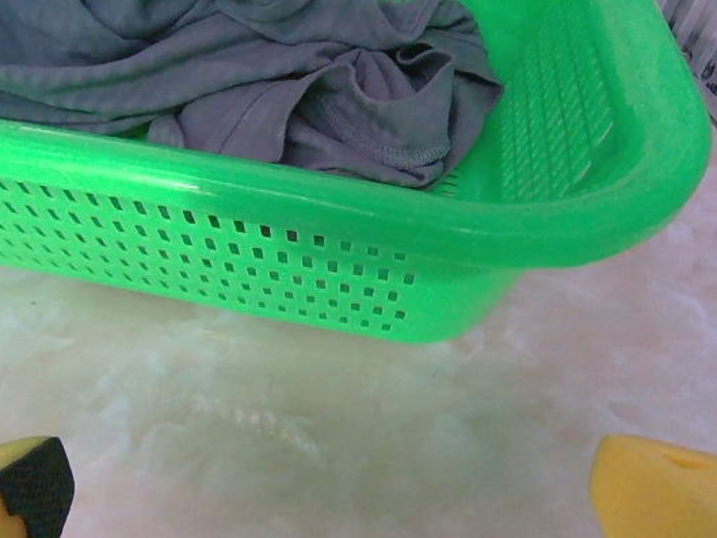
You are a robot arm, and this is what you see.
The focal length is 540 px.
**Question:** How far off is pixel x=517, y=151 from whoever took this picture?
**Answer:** Looks like 9.5 inches.

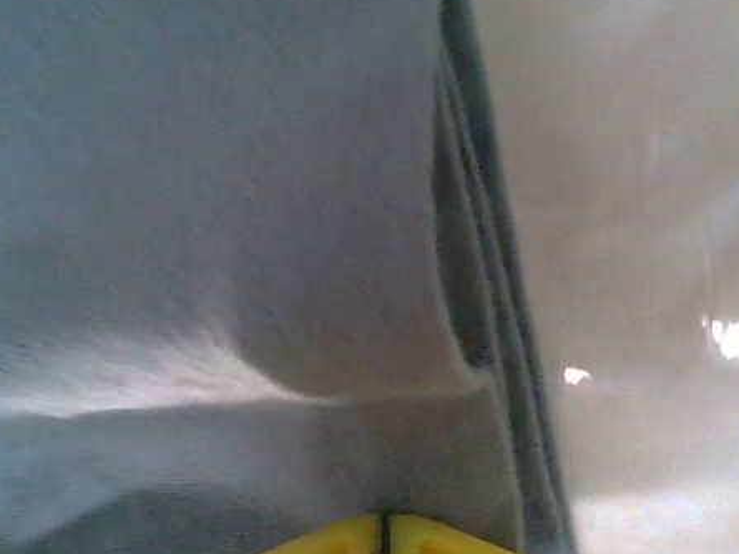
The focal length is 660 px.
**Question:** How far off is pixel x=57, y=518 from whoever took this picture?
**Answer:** Looks like 4.0 inches.

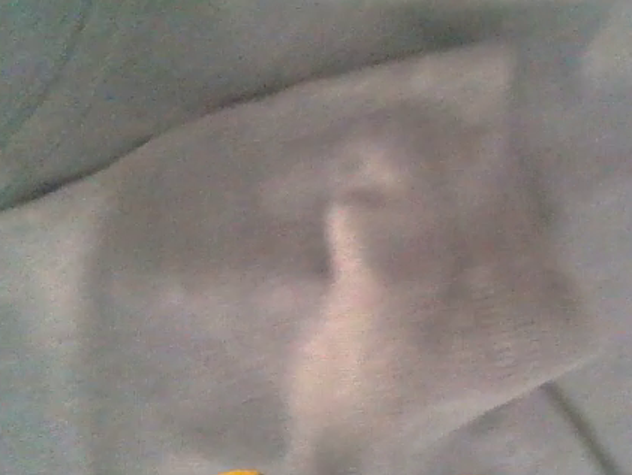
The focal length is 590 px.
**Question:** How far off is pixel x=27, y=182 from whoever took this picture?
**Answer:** Looks like 4.9 inches.

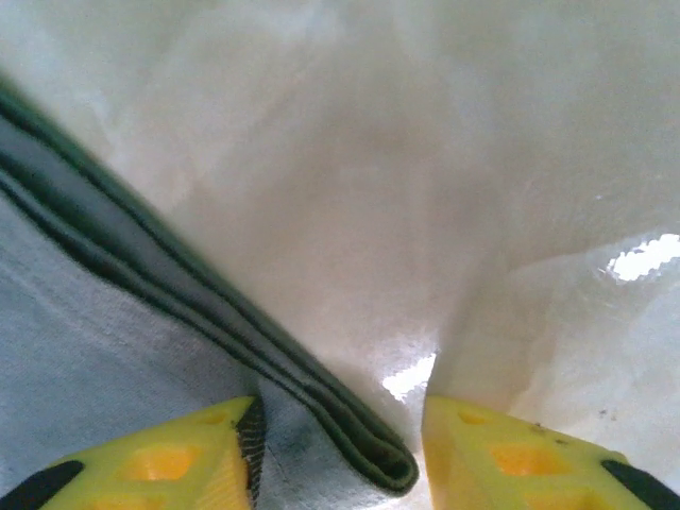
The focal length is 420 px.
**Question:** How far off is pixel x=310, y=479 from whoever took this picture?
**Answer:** Looks like 3.7 inches.

